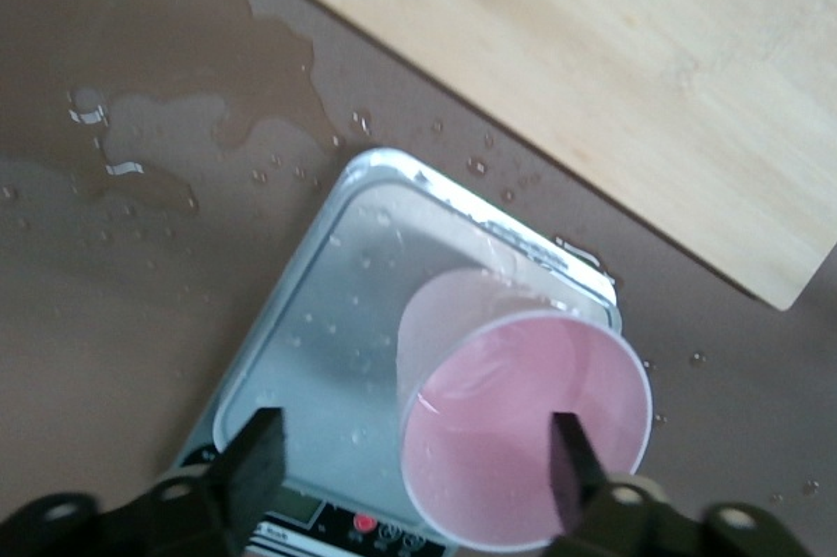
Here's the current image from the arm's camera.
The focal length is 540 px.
Query: Which direction along each gripper axis, and how far, to get the fingertips on the pink cup @ (x=492, y=360)?
Result: right: 0.028 metres, then up: 0.006 metres, then forward: 0.070 metres
